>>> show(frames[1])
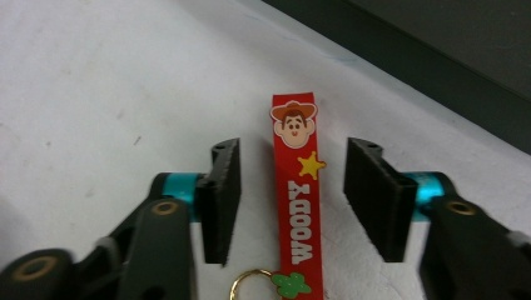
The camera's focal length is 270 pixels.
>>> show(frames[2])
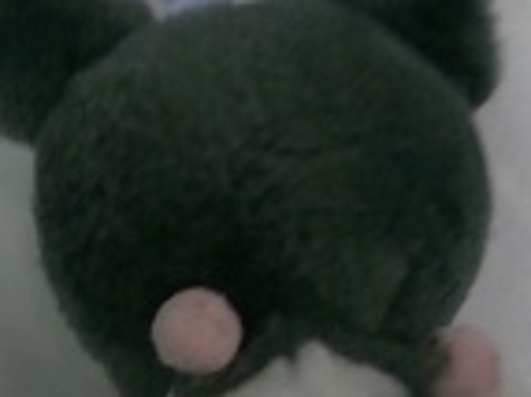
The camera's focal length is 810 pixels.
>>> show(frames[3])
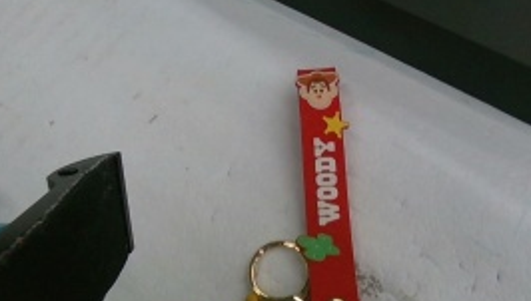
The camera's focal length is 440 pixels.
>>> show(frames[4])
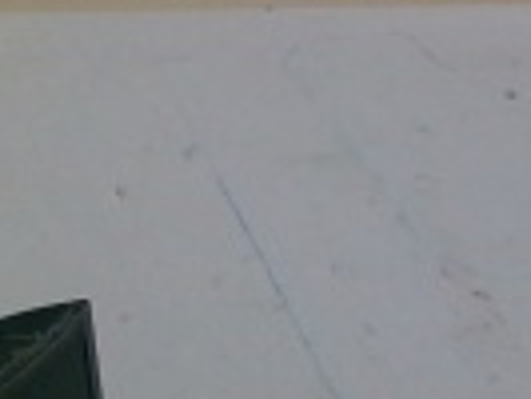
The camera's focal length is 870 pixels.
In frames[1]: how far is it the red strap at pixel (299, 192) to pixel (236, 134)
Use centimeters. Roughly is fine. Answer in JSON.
{"value_cm": 4}
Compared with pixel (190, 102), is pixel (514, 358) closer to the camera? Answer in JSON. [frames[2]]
{"value": false}
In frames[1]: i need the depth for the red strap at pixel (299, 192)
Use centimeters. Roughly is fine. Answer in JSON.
{"value_cm": 10}
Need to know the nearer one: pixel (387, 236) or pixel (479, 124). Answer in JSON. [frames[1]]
{"value": "pixel (387, 236)"}
